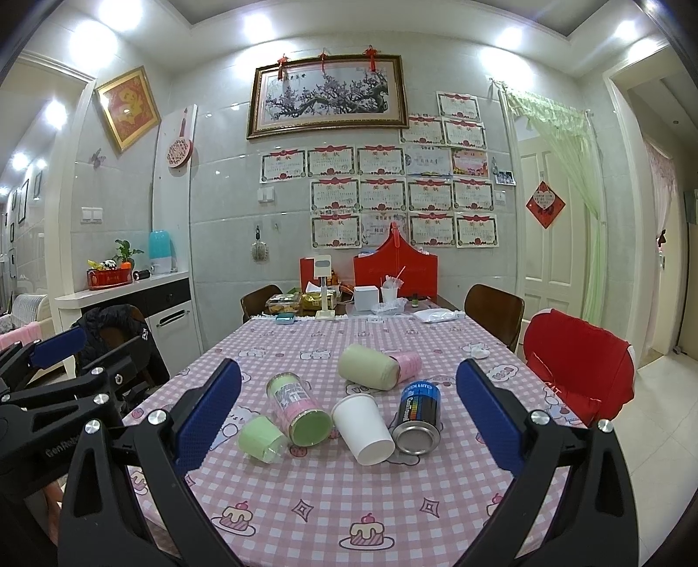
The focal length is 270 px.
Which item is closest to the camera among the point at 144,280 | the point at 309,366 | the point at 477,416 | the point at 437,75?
the point at 477,416

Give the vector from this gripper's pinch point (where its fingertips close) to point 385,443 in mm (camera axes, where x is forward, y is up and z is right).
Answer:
(160, -159, 46)

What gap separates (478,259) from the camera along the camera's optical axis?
143.5cm

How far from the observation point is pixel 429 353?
2.112ft

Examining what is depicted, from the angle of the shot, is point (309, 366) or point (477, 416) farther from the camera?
point (309, 366)

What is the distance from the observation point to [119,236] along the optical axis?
1169 millimetres

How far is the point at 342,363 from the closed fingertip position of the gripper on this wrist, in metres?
0.396

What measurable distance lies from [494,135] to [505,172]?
0.250 meters

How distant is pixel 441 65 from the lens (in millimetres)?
1246

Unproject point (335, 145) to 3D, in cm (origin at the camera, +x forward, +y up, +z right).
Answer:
(138.8, 79.5, -6.4)

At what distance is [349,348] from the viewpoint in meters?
0.519

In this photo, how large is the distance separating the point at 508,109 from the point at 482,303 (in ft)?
4.373

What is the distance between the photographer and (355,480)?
27.0 centimetres

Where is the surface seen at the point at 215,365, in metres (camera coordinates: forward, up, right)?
(0.592, -0.201, -0.326)

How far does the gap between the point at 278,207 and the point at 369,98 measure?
85.6cm

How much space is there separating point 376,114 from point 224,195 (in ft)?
3.368

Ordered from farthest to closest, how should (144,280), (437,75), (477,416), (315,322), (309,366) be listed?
(437,75) → (144,280) → (315,322) → (309,366) → (477,416)

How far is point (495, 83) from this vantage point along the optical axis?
48.18 inches

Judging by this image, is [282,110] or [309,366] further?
[282,110]

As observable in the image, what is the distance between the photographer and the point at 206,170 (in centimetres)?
144.8

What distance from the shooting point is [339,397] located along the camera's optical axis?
47.2 cm

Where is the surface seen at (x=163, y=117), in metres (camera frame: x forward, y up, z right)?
(1.359, 1.245, -1.365)

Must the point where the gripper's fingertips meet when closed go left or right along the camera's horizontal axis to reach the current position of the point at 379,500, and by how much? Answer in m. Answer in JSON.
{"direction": "right", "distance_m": 0.036}

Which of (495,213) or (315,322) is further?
(495,213)

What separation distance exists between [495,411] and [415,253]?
1.221 metres

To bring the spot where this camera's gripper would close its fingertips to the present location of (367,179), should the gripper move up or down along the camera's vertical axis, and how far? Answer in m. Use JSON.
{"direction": "up", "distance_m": 0.619}

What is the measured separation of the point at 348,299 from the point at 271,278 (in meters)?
0.511
